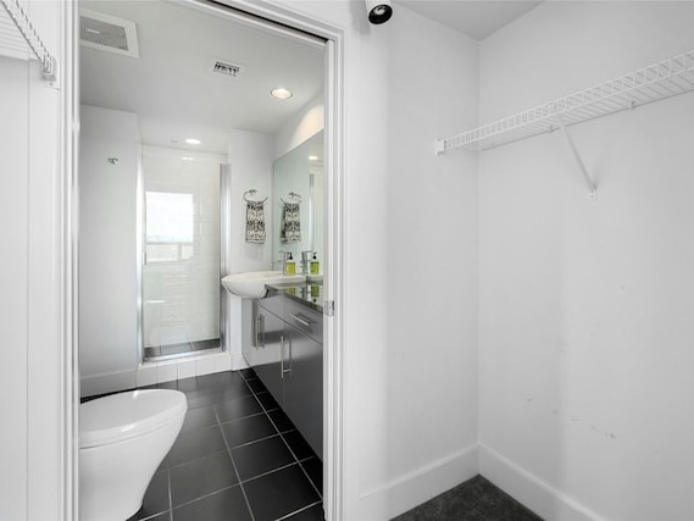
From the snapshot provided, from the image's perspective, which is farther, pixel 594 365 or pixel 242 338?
pixel 242 338

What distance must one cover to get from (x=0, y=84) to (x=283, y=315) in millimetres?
1667

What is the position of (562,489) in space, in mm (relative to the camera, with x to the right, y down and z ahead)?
(906, 963, 1497)

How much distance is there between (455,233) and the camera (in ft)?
5.71

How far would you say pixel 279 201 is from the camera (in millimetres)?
3370

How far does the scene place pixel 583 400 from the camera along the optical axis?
143 centimetres

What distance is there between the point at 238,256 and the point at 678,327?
123 inches

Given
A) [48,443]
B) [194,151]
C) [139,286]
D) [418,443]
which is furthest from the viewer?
[194,151]

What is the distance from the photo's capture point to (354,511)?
57.7 inches

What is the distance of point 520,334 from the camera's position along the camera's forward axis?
5.45 ft

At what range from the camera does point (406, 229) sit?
1.58 meters

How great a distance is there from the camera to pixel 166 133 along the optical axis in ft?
10.7

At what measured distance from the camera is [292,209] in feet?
10.3

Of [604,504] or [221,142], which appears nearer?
[604,504]

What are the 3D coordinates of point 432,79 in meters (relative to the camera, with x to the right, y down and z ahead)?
(0.39, -0.83, 1.64)

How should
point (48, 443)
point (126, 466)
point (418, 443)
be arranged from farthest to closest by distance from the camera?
point (418, 443) > point (126, 466) > point (48, 443)

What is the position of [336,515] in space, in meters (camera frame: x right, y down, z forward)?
(-0.05, 1.05, 1.46)

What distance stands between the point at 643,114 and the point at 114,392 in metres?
3.74

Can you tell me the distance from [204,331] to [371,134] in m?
2.92

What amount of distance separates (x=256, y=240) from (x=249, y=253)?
146 millimetres

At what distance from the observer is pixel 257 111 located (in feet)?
9.40

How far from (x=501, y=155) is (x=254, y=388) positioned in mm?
2518
